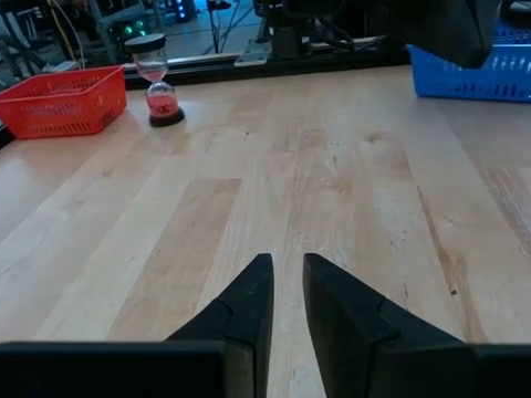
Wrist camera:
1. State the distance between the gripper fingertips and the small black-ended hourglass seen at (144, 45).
Roughly 36.8 centimeters.
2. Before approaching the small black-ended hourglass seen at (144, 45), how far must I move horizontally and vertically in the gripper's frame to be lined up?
13.0 centimeters left / 8.4 centimeters up.
